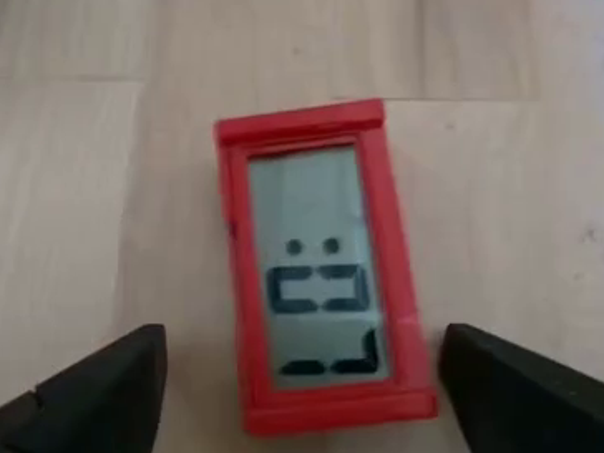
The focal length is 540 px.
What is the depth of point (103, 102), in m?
0.13
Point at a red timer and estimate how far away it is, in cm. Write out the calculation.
Location: (321, 264)
Edges: (304, 110), (341, 426)
Span in pixels = sqrt((341 - 304)^2 + (426 - 110)^2) = 318 px
Physical span: about 6.2 cm
Depth = focal length * physical span / span in pixels = 540 * 6.2 / 318 = 10.5 cm
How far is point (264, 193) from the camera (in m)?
0.11
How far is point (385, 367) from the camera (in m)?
0.10
